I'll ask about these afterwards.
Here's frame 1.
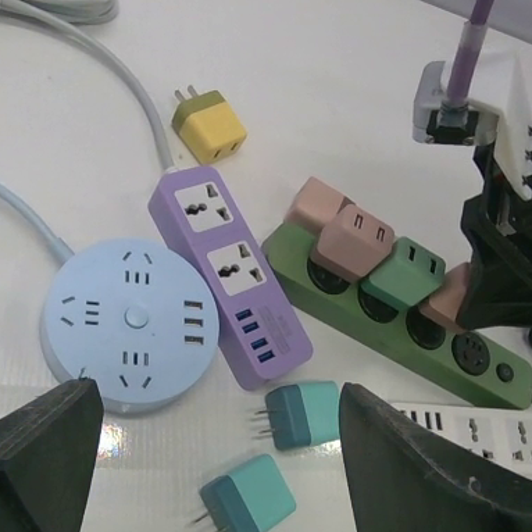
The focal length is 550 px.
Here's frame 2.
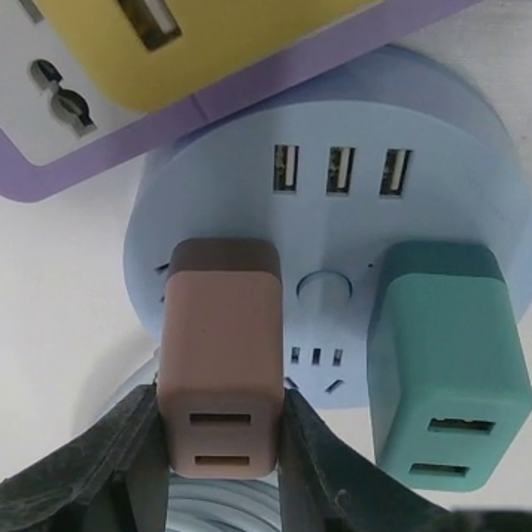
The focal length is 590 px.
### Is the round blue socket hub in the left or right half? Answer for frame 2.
Right

